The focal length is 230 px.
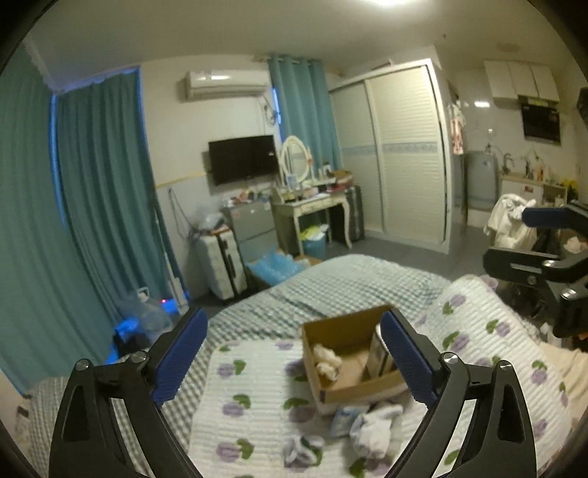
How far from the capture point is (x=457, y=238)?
7.164 feet

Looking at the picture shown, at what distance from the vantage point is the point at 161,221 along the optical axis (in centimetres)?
180.1

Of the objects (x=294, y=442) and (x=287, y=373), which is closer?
(x=294, y=442)

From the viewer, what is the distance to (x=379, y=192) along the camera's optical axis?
2.512m

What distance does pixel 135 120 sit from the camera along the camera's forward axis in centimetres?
146.3

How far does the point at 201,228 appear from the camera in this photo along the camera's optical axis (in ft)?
5.819

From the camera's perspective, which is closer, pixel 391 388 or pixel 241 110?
pixel 391 388

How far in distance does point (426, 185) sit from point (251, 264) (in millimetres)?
1882

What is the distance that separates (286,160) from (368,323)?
7.202 ft

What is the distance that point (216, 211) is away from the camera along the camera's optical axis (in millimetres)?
1890

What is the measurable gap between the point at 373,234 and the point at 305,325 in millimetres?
2548

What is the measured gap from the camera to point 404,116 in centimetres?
184.5

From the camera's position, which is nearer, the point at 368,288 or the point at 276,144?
the point at 368,288

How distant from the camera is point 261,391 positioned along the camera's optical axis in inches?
15.72

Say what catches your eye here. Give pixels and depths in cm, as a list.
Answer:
- grey checked sheet [330,287]: 73.3 cm
- open cardboard box [349,353]: 47.9 cm

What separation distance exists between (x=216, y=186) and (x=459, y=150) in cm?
259.2

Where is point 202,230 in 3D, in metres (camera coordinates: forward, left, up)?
(1.785, 0.737, 0.140)

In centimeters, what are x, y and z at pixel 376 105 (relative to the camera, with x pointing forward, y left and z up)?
(205.3, -95.2, 158.1)
